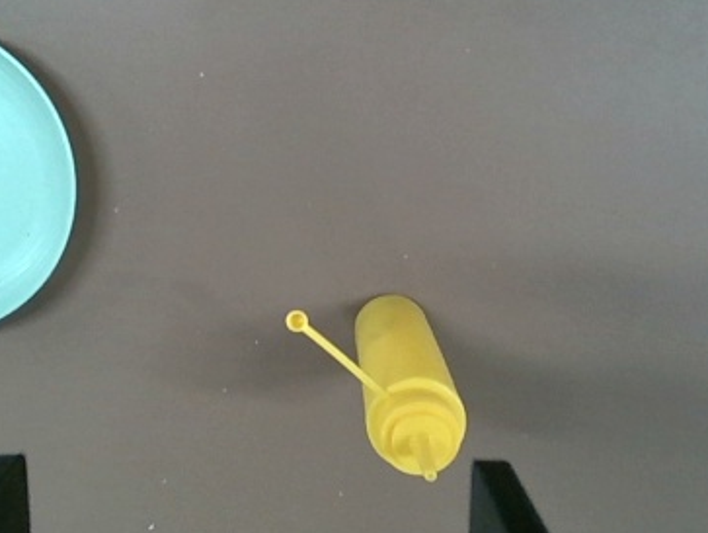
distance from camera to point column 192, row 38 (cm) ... 44.9
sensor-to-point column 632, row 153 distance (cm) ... 47.7
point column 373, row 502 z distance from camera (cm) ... 53.5
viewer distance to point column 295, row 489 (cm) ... 53.0
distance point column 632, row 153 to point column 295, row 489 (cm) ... 31.4
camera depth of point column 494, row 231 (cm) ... 48.7
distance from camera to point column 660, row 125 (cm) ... 47.4
